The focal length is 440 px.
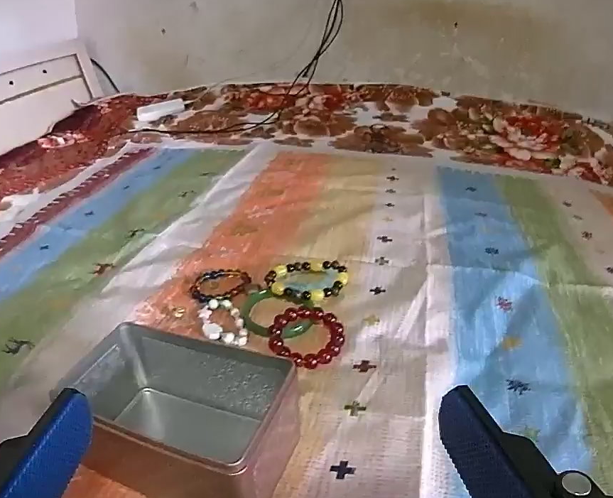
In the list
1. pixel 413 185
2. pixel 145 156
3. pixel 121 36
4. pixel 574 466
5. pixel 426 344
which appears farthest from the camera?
pixel 121 36

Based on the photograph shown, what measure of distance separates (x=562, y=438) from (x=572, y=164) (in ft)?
2.609

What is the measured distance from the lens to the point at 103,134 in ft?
3.522

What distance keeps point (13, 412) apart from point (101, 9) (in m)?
1.437

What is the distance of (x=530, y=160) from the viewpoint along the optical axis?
890 millimetres

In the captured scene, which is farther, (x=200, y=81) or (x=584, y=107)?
(x=200, y=81)

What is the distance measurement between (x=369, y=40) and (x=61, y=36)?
1.031 metres

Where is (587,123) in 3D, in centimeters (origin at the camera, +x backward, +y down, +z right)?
(-95.7, -34.2, 75.4)

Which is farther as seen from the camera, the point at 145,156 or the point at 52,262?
the point at 145,156

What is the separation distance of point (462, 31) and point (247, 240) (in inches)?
34.86

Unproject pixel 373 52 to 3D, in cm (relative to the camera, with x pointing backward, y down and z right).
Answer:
(-111.7, -54.5, 19.3)

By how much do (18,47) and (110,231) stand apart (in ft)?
3.221

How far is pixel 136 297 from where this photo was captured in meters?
0.452

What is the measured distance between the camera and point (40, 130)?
3.671ft

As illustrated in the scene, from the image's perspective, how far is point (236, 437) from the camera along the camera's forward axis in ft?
0.954

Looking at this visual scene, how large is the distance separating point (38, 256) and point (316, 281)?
0.390 m

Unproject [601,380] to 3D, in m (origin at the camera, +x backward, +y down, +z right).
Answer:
(-0.328, 0.116, 0.281)

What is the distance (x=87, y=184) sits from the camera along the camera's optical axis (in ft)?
2.565

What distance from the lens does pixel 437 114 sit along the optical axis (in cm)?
103.7

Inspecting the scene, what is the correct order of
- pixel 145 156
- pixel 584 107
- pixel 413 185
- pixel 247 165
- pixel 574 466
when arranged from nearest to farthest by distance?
1. pixel 574 466
2. pixel 413 185
3. pixel 247 165
4. pixel 145 156
5. pixel 584 107

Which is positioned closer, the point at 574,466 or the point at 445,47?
the point at 574,466

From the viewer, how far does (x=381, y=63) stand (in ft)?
3.693

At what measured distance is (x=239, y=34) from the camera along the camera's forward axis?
118.6 centimetres
